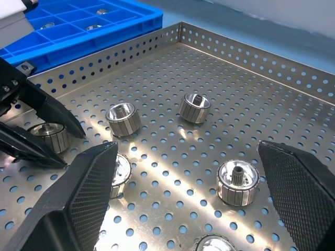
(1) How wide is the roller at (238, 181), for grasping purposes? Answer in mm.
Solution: 39 millimetres
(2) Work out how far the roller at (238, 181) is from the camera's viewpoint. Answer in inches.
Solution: 8 inches
